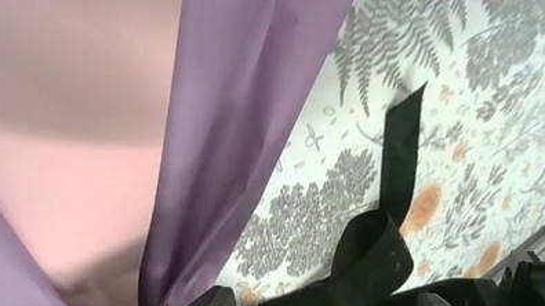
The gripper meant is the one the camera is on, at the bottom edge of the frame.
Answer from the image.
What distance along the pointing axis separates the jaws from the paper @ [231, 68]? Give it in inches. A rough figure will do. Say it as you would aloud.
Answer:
four inches
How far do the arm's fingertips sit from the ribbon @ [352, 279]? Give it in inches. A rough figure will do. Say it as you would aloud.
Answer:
two inches
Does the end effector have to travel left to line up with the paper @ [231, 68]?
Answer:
yes
